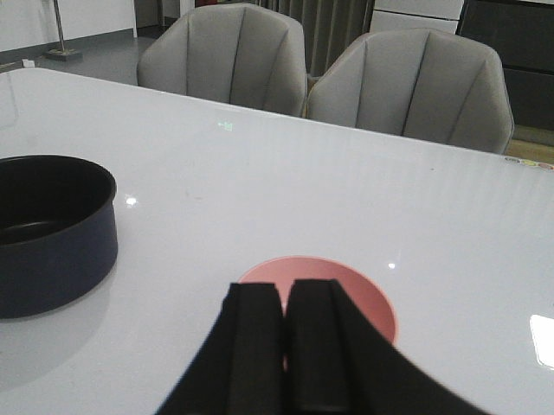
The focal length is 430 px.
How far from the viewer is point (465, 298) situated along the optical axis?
17.94 inches

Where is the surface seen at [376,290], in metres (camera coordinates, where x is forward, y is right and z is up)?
(0.373, 0.089, -0.081)

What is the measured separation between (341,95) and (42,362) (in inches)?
36.16

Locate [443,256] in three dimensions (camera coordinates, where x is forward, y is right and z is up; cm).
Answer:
(51.8, 20.4, -7.1)

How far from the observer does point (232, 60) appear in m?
1.227

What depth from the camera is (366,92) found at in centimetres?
111.2

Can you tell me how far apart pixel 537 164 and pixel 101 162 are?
0.755 meters

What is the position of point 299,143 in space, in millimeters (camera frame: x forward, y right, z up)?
(795, 46, 100)

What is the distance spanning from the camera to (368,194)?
642mm

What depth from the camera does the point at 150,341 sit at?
373 millimetres

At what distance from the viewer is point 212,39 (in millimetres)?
1208

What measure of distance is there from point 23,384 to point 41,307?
7.3 centimetres

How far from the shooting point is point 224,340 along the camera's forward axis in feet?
0.283

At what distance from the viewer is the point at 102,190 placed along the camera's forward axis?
1.547 ft

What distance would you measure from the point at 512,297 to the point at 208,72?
100.4cm

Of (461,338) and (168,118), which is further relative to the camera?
(168,118)

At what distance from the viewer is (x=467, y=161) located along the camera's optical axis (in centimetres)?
77.7

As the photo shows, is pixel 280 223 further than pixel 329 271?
Yes

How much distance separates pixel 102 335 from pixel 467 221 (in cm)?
47.7

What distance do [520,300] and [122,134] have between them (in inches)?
25.91

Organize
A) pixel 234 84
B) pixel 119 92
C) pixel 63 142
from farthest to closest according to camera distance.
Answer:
pixel 234 84 > pixel 119 92 > pixel 63 142

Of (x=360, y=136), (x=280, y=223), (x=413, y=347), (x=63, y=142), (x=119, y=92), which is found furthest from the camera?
(x=119, y=92)

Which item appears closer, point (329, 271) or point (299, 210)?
point (329, 271)
